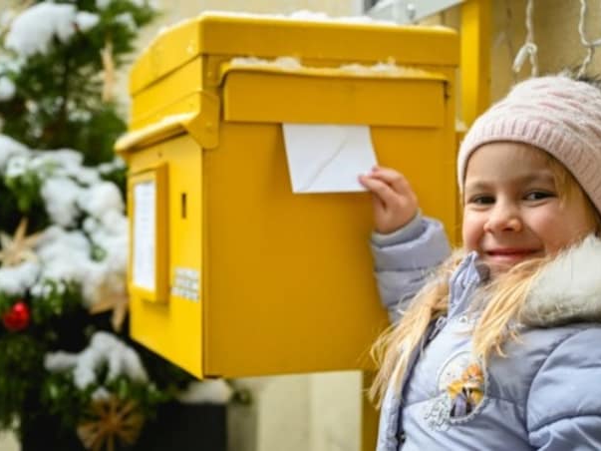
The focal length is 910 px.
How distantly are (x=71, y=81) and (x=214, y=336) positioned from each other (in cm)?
126

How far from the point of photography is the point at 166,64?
4.85 ft

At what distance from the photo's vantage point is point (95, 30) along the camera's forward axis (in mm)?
2251

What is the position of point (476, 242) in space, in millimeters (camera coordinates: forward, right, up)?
(994, 192, -19)

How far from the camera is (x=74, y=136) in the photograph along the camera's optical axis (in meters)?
2.36

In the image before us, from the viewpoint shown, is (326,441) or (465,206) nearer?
(465,206)

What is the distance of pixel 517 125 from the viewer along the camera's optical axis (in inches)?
37.1

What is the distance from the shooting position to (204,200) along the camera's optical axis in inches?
50.9

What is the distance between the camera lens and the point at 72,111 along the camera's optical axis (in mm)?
2373

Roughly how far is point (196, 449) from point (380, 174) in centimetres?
116

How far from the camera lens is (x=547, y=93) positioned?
97cm

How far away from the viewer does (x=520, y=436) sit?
0.85 m

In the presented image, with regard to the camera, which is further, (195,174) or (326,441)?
(326,441)

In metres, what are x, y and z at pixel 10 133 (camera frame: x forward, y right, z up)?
(2.29, -0.74, 0.23)

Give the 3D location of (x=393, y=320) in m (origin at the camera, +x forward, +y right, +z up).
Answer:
(1.39, 0.14, -0.14)

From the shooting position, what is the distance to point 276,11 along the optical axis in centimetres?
312

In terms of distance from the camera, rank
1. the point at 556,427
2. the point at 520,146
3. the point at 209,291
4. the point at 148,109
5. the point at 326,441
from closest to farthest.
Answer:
the point at 556,427 → the point at 520,146 → the point at 209,291 → the point at 148,109 → the point at 326,441

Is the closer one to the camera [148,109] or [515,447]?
[515,447]

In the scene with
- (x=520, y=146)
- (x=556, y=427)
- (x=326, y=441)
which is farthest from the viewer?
(x=326, y=441)

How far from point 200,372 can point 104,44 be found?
1226 millimetres

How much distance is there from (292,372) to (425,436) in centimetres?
43

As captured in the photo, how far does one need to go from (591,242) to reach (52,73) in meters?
1.73

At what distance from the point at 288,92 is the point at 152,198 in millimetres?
351
